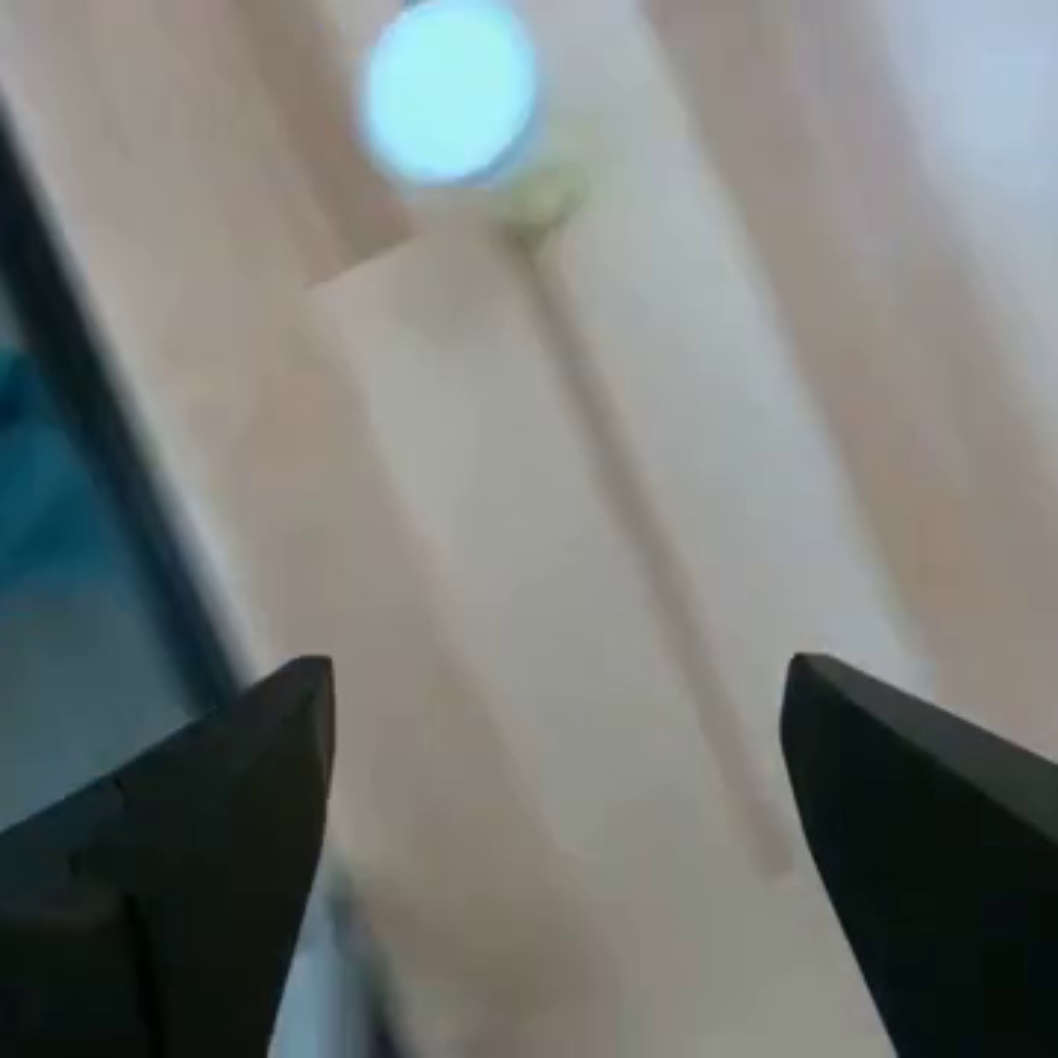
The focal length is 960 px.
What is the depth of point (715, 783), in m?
0.206
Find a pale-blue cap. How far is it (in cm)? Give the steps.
Position in the image: (451, 86)
Endpoints: (360, 94), (536, 94)
Span in pixels = 536 - 360 = 176 px
Real span ≈ 2.7 cm
Distance = focal length · real span / span in pixels = 960 · 2.7 / 176 = 14.7 cm
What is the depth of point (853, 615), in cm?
19.4
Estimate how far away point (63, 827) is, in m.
0.066
